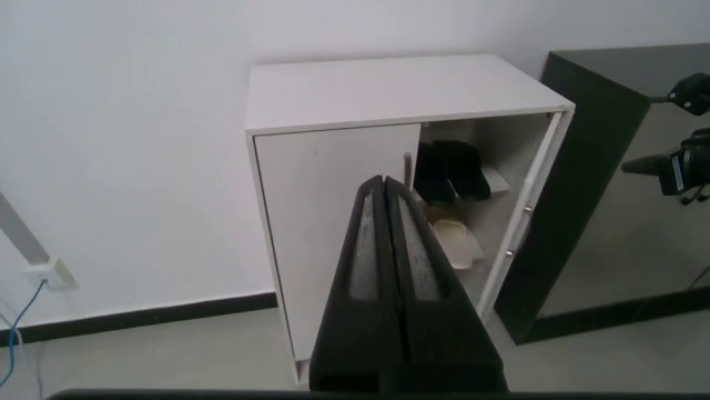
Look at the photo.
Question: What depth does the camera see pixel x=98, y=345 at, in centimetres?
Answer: 100.7 centimetres.

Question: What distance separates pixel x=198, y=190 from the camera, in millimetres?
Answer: 849 millimetres.

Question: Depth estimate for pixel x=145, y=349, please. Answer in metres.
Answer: 1.002 metres.

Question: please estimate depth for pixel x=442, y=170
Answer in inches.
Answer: 28.6 inches.

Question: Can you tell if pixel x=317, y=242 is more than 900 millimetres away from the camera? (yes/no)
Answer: No.

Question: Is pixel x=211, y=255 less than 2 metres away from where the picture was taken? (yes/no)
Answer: Yes.

